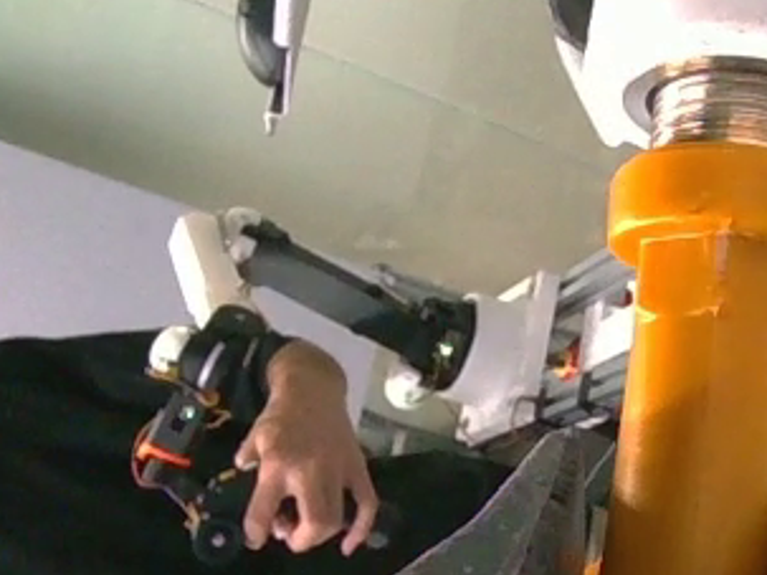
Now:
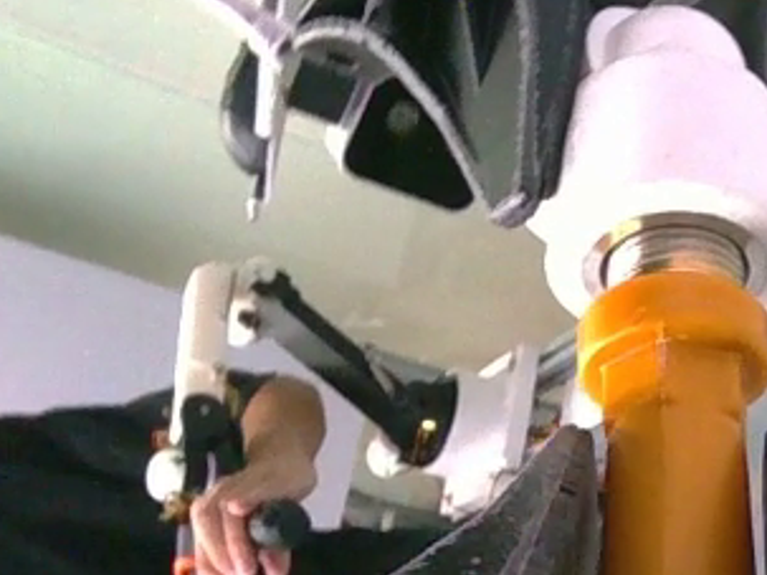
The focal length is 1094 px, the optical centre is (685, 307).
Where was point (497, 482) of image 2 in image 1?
[514, 415]
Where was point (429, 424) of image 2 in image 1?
[446, 348]
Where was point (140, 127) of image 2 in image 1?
[154, 39]
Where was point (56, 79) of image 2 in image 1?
out of view
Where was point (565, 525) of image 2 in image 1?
on the gripper
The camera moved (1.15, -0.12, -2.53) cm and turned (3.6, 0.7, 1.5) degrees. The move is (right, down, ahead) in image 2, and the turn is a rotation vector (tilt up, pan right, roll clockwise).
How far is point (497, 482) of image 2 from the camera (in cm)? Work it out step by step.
Same point in image 1: (514, 415)
Lens distortion: small
Without the rotation = (514, 415) rotated by (-3.6, -0.7, -1.5) degrees = (503, 490)
Disparity in y = 490 - 482 = 8 px, too small to triangulate
Depth ≈ 103.0 cm
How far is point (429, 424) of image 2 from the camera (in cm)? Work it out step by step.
Same point in image 1: (446, 348)
Lens distortion: small
Without the rotation = (446, 348) rotated by (-3.6, -0.7, -1.5) degrees = (433, 424)
Disparity in x = 433 - 429 = 4 px, too small to triangulate
Depth ≈ 108.2 cm
